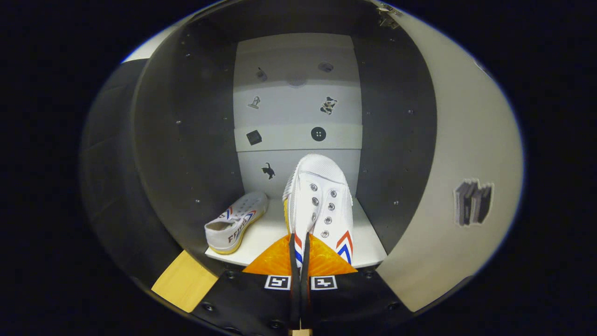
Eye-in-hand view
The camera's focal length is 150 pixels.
Camera distance of the shoe cabinet at pixel 186,140, in meters?
0.204 m
ok so the surface at 198,171 and the white shelf at pixel 270,233, which one is further away from the camera in this shot
The white shelf at pixel 270,233
So how far away from us is the surface at 377,209 in this picture, in meters?
0.277 m
Need to know how much deeper the surface at 206,142 is than the surface at 178,176. [meters]
0.082 m
How far away from the viewer does the surface at 373,99 sit, in meters?
0.264 m
How far away does the surface at 349,182 sit from the point where this was shot, in meters?
0.439 m
How far does the white shelf at pixel 270,233 sit from the shoe cabinet at pixel 186,140, in meters?
0.274 m
